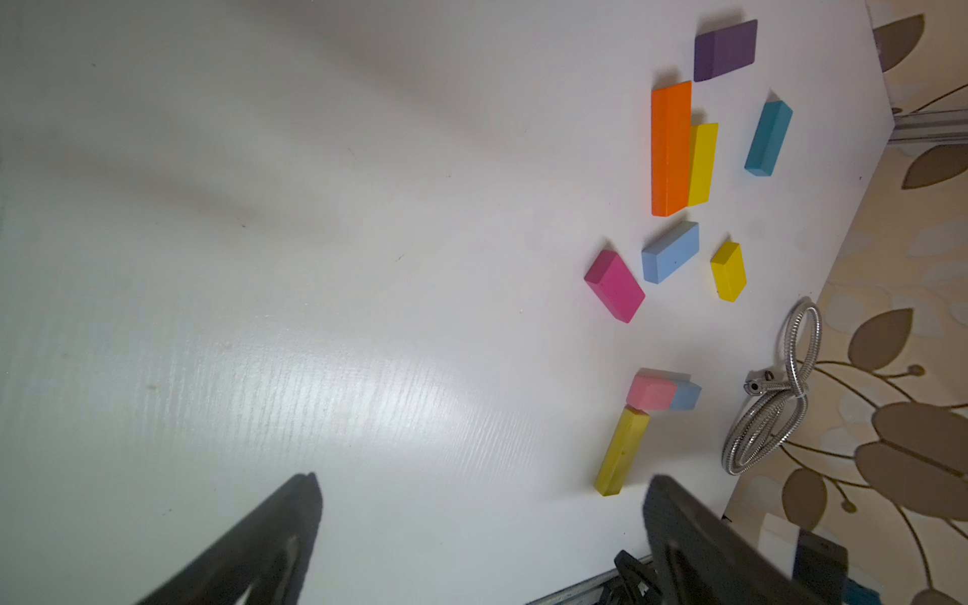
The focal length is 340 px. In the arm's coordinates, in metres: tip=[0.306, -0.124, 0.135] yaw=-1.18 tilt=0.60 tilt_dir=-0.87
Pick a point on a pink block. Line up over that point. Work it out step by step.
Pink block: at (610, 278)
Going straight down, the gripper lands at: (368, 341)
Gap right in the image ≈ 0.181 m
Gap up in the image ≈ 0.014 m
Image right, in the arm's axes = (cos(yaw), sin(yaw)) = (cos(-1.18), sin(-1.18)) = (0.381, -0.925)
Image up, in the arm's axes = (-sin(yaw), cos(yaw)) = (0.925, 0.381)
Move = gap right * image right + gap up * image up = 0.181 * (0.381, -0.925) + 0.014 * (0.925, 0.381) = (0.082, -0.162) m
Goal = tip + move = (0.306, -0.124) + (0.082, -0.162) = (0.388, -0.286) m
Distance to move = sqrt(0.082^2 + (-0.162)^2) = 0.182 m
Lined up before moving (within 0.02 m)? 0.182 >= 0.02, so no
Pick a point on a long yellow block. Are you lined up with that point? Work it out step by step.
Long yellow block: at (633, 421)
Going straight down, the gripper lands at: (368, 341)
Gap right in the image ≈ 0.244 m
Gap up in the image ≈ -0.133 m
Image right, in the arm's axes = (cos(yaw), sin(yaw)) = (cos(-1.18), sin(-1.18)) = (0.381, -0.925)
Image up, in the arm's axes = (-sin(yaw), cos(yaw)) = (0.925, 0.381)
Move = gap right * image right + gap up * image up = 0.244 * (0.381, -0.925) + (-0.133) * (0.925, 0.381) = (-0.030, -0.276) m
Goal = tip + move = (0.306, -0.124) + (-0.030, -0.276) = (0.276, -0.400) m
Distance to move = sqrt((-0.030)^2 + (-0.276)^2) = 0.278 m
Lined up (within 0.02 m)? 0.278 >= 0.02, so no
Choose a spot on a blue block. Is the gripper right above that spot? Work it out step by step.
Blue block: at (774, 118)
Going straight down, the gripper lands at: (368, 341)
Gap right in the image ≈ 0.388 m
Gap up in the image ≈ 0.136 m
Image right, in the arm's axes = (cos(yaw), sin(yaw)) = (cos(-1.18), sin(-1.18)) = (0.381, -0.925)
Image up, in the arm's axes = (-sin(yaw), cos(yaw)) = (0.925, 0.381)
Move = gap right * image right + gap up * image up = 0.388 * (0.381, -0.925) + 0.136 * (0.925, 0.381) = (0.274, -0.307) m
Goal = tip + move = (0.306, -0.124) + (0.274, -0.307) = (0.580, -0.431) m
Distance to move = sqrt(0.274^2 + (-0.307)^2) = 0.411 m
Lined up (within 0.02 m)? 0.411 >= 0.02, so no
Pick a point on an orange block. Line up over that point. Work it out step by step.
Orange block: at (670, 99)
Going straight down, the gripper lands at: (368, 341)
Gap right in the image ≈ 0.223 m
Gap up in the image ≈ 0.135 m
Image right, in the arm's axes = (cos(yaw), sin(yaw)) = (cos(-1.18), sin(-1.18)) = (0.381, -0.925)
Image up, in the arm's axes = (-sin(yaw), cos(yaw)) = (0.925, 0.381)
Move = gap right * image right + gap up * image up = 0.223 * (0.381, -0.925) + 0.135 * (0.925, 0.381) = (0.210, -0.155) m
Goal = tip + move = (0.306, -0.124) + (0.210, -0.155) = (0.516, -0.279) m
Distance to move = sqrt(0.210^2 + (-0.155)^2) = 0.261 m
Lined up before moving (within 0.02 m)? 0.261 >= 0.02, so no
